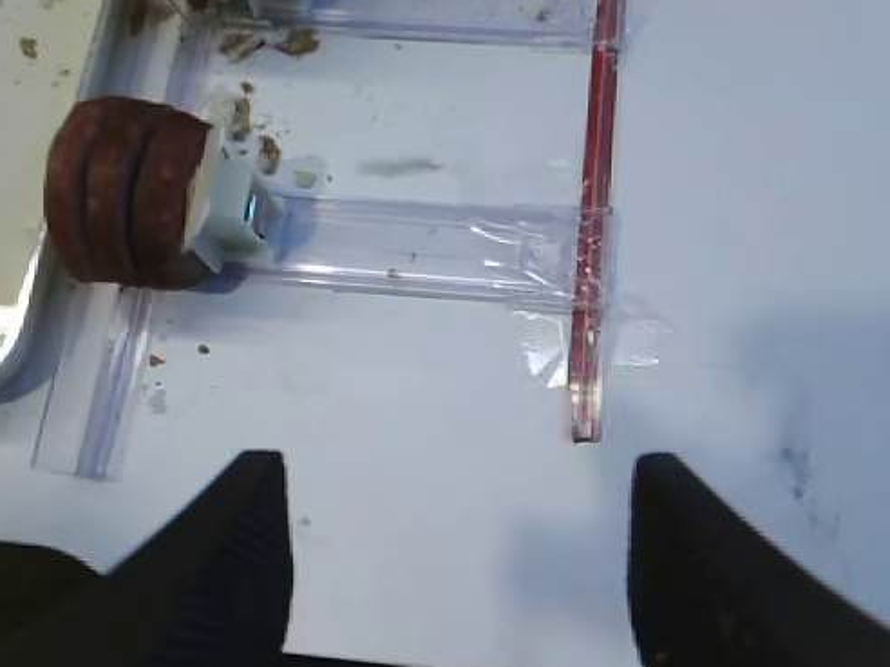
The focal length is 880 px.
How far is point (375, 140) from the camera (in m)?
0.34
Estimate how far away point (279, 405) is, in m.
0.31
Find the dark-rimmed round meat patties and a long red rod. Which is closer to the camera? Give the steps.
Dark-rimmed round meat patties: pixel (125, 216), depth ≈ 27.7 cm
Long red rod: pixel (597, 141), depth ≈ 33.9 cm
Compare the depths: 27.7 < 33.9
Closer to the camera: dark-rimmed round meat patties
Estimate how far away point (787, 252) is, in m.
0.32
